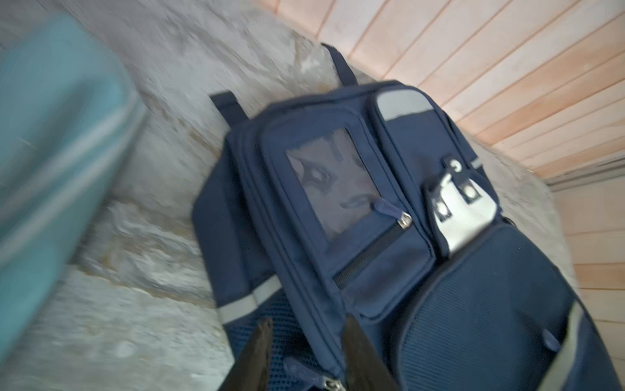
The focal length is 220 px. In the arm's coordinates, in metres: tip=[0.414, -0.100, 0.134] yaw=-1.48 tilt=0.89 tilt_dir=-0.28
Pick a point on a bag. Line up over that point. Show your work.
Bag: pixel (348, 210)
Going straight down, the gripper lands at: (264, 312)
Offset right in the image ≈ 0.064 m
Offset up in the image ≈ 0.071 m
Image right, in the arm's axes = (cos(yaw), sin(yaw)) = (cos(-1.48), sin(-1.48)) = (0.091, -0.996)
Image up, in the arm's axes = (-sin(yaw), cos(yaw)) = (0.996, 0.091)
Move = offset right × image right + offset up × image up = 0.064 × (0.091, -0.996) + 0.071 × (0.996, 0.091) = (0.077, -0.057) m
Target = tip + move = (0.414, -0.100) + (0.077, -0.057) = (0.491, -0.157) m
Length of the move = √(0.077² + (-0.057)²) = 0.096 m
Lined up before moving (within 0.02 m)? 0.096 ≥ 0.02, so no
